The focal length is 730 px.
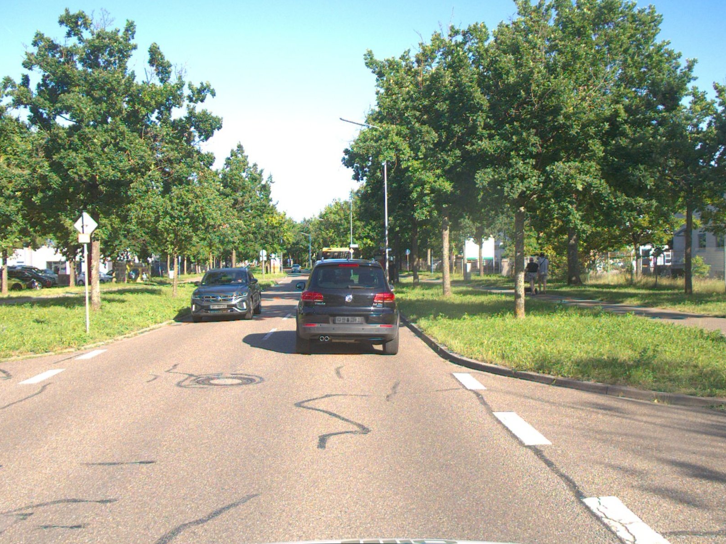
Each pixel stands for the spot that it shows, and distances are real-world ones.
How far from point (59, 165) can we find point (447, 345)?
1398 cm

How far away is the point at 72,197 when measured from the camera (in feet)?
78.2

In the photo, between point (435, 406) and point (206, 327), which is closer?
point (435, 406)

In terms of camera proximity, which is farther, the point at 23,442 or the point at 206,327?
the point at 206,327

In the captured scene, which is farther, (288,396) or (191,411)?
(288,396)

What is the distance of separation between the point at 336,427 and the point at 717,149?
20437 millimetres

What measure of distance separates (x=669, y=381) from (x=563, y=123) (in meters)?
7.47

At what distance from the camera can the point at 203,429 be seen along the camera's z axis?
6.98 m

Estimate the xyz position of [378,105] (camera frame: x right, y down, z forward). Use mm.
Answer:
(342, -3498, 16138)

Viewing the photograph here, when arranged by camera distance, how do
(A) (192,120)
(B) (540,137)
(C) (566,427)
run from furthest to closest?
(A) (192,120) → (B) (540,137) → (C) (566,427)

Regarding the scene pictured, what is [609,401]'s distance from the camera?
8748 millimetres

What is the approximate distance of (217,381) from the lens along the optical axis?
995cm

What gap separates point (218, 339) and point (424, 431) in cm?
992

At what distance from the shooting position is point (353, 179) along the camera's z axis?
4297 cm

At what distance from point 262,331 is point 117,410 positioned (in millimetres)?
9581

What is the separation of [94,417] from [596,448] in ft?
16.7

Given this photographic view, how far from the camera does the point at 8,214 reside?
22.4 metres

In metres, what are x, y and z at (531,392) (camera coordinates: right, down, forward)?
(2.12, 1.45, 9.25)

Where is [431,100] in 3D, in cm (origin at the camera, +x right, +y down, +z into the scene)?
(155, -369, 1656)

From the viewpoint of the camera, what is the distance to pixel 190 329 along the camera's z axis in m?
19.5

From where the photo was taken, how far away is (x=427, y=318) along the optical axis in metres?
19.1

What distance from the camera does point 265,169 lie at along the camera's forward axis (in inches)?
2433

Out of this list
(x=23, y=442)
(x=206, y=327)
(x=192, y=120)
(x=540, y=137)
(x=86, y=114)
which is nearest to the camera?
(x=23, y=442)
